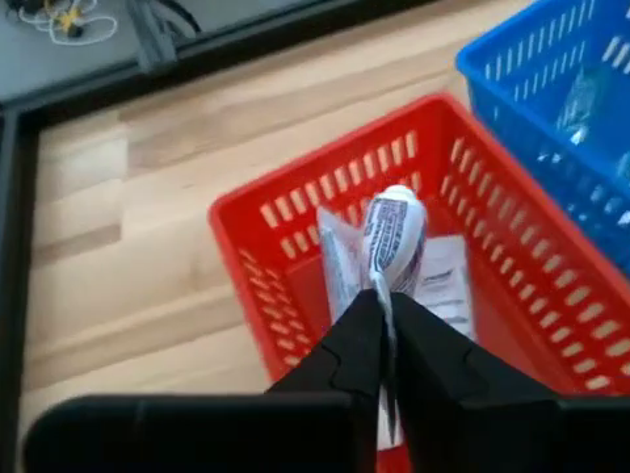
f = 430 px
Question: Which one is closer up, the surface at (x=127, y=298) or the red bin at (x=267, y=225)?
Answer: red bin at (x=267, y=225)

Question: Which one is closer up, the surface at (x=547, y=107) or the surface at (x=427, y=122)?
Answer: surface at (x=427, y=122)

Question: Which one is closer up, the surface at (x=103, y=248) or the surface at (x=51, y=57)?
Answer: surface at (x=103, y=248)

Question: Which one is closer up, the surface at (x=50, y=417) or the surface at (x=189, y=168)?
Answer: surface at (x=50, y=417)

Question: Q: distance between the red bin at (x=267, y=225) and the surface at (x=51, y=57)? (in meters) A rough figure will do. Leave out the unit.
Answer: 0.24

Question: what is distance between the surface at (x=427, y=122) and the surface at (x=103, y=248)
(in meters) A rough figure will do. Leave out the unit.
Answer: 0.19

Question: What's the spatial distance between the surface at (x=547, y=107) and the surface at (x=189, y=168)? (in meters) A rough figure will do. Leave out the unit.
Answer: 0.21

